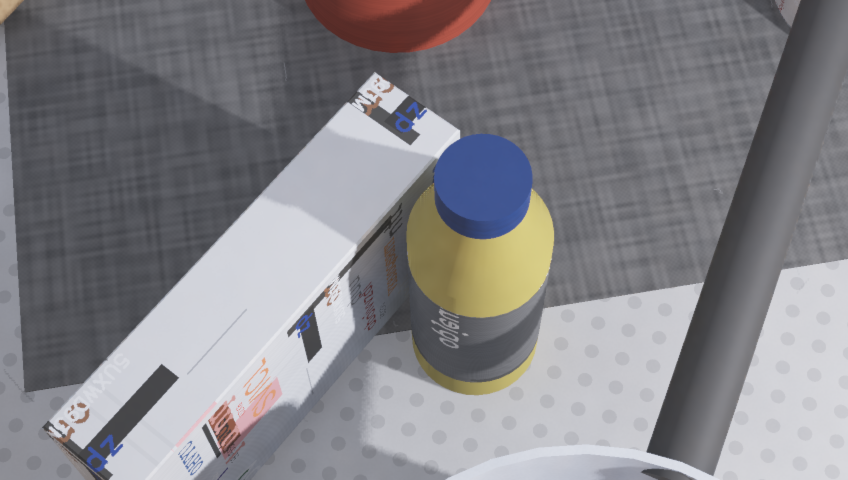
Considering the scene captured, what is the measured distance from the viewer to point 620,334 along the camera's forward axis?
56.2 centimetres

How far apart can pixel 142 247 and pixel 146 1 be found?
0.387 feet

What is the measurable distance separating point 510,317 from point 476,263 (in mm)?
37

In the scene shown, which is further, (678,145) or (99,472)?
(678,145)

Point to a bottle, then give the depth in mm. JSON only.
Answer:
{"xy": [478, 266], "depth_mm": 456}

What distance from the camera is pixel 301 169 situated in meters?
0.491

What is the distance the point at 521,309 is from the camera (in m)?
0.483

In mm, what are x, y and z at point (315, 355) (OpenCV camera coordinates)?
(-39, 41, 512)

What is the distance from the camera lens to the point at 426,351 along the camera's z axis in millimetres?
531

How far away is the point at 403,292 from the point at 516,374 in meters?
0.054

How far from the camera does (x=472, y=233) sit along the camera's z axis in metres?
0.442

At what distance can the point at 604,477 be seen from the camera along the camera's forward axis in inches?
18.22

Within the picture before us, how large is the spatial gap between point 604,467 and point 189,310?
5.61 inches

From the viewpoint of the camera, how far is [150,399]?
0.457 meters

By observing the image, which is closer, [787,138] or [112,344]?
[787,138]

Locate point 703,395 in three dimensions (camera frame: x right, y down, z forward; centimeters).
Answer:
(8.7, 4.8, 44.7)

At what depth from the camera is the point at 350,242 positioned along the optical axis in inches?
18.85
